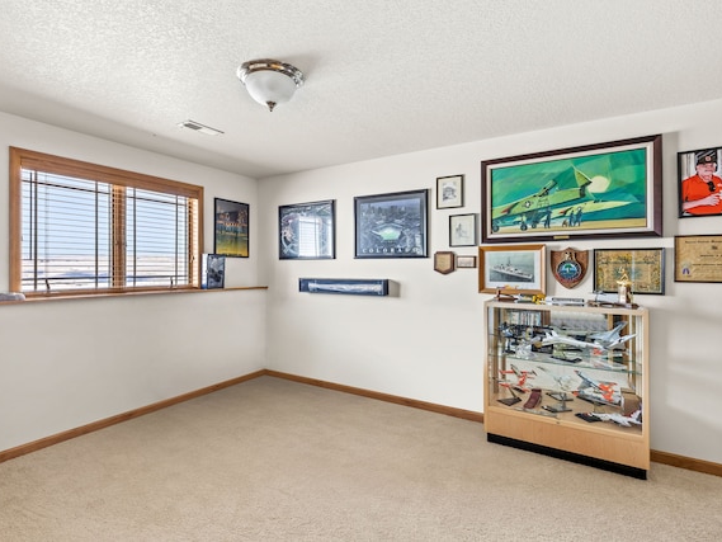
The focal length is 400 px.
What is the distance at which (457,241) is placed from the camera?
3631mm

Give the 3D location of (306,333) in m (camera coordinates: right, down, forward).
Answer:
(-0.64, 0.73, 4.63)

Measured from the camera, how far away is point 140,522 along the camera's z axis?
6.75 feet

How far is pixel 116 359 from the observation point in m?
3.40

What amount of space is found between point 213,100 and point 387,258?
2148 mm

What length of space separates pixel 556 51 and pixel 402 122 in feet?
3.96

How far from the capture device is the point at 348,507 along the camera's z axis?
7.36ft

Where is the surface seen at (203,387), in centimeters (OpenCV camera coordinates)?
(-168, 124, 419)

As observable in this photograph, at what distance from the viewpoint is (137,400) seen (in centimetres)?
356

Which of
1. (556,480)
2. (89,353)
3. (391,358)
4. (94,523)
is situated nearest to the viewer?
(94,523)

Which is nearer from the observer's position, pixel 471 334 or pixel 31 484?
pixel 31 484

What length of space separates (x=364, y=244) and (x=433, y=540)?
2.76 meters

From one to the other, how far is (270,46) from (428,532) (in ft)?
8.46

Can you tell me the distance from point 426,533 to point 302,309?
9.73ft

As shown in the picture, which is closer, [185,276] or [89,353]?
[89,353]

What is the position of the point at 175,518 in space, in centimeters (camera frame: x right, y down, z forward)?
(-99, 132, 210)

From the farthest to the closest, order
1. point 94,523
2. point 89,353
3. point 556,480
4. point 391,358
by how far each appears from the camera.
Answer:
1. point 391,358
2. point 89,353
3. point 556,480
4. point 94,523

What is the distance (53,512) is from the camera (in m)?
2.13

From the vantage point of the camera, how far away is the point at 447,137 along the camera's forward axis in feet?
11.3

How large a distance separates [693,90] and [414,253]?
2.26 metres

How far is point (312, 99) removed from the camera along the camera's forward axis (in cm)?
261

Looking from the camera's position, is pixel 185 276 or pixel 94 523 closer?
pixel 94 523

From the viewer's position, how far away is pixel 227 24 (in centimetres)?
180
